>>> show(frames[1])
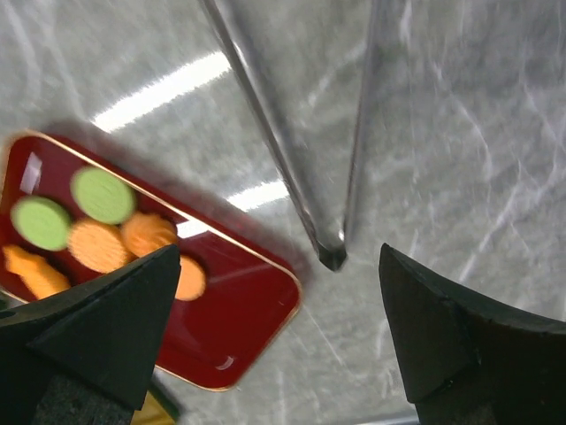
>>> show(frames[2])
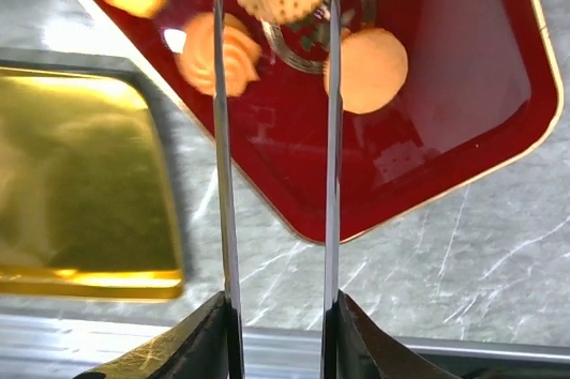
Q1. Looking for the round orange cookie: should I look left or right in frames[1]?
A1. Left.

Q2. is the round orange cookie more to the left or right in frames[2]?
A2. Right.

